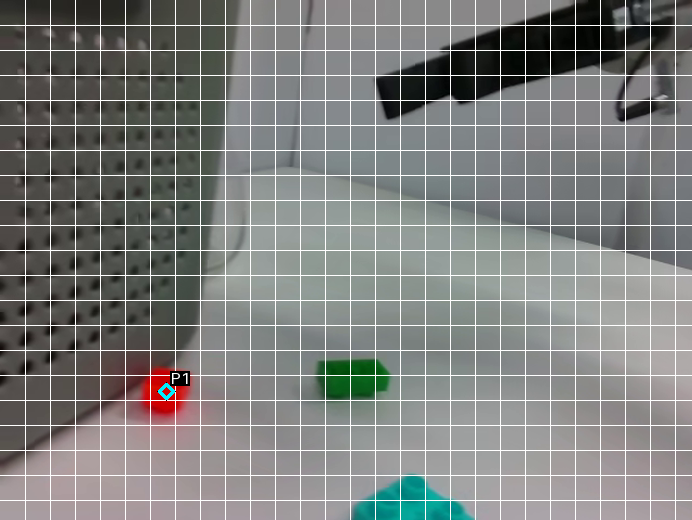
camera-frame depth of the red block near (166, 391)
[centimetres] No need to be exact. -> 27 centimeters
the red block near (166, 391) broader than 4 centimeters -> No
